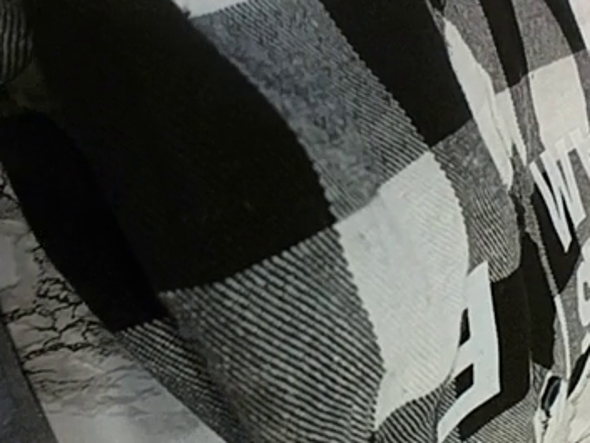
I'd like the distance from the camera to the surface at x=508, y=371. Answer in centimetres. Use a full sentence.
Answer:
From the lens, the surface at x=508, y=371 is about 12.9 cm away.
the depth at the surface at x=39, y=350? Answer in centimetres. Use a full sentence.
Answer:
The distance from the camera to the surface at x=39, y=350 is 18.7 cm.
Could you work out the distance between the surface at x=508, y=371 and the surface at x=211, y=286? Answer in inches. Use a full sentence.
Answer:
Going straight from the surface at x=508, y=371 to the surface at x=211, y=286 covers 3.6 in.
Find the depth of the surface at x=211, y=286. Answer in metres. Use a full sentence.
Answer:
Along the camera's viewing axis, the surface at x=211, y=286 is 0.071 m out.
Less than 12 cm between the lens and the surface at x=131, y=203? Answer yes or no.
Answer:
yes
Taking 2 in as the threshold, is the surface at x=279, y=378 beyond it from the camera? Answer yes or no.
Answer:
yes
